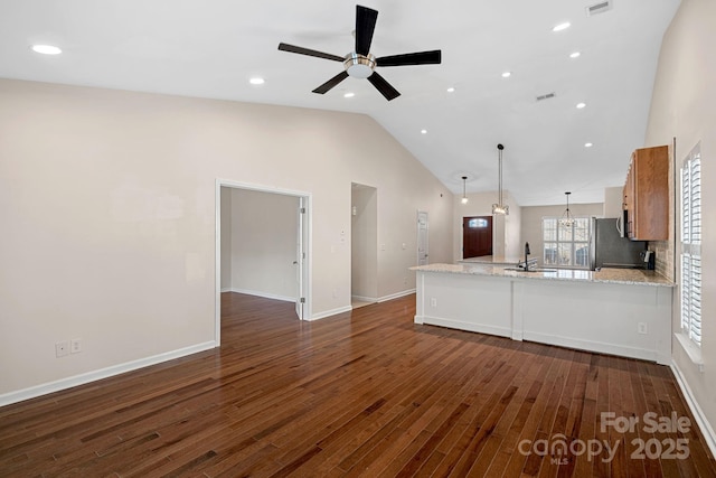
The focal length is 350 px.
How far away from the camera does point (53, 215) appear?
3.07m

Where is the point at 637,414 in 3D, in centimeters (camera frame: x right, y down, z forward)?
(207, 131, 263)

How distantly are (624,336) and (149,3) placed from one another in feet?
16.9

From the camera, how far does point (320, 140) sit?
18.6 ft

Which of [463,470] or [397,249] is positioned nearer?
[463,470]

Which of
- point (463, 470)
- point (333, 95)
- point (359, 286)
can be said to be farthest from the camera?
point (359, 286)

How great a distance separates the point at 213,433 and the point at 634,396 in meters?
3.31

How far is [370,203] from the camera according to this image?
698 cm

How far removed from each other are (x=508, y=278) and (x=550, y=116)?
3.18 metres

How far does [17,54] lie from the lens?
252 centimetres

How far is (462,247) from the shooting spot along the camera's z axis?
1040 centimetres

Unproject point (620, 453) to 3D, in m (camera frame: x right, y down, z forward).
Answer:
(1.61, 1.32, 2.17)

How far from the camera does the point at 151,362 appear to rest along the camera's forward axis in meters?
3.69

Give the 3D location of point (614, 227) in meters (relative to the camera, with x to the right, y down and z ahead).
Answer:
(4.33, -0.19, 5.98)

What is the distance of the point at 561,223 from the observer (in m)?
11.3

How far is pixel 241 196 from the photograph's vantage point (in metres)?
8.02

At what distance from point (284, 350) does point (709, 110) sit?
418 centimetres

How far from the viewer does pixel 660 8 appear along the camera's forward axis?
3299 mm

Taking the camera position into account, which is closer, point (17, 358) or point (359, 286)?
point (17, 358)

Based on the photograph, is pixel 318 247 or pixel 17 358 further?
pixel 318 247

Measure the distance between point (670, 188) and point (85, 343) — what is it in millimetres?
5703

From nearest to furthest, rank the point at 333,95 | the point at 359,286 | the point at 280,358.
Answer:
the point at 280,358 < the point at 333,95 < the point at 359,286

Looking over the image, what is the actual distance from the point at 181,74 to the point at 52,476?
3.19m
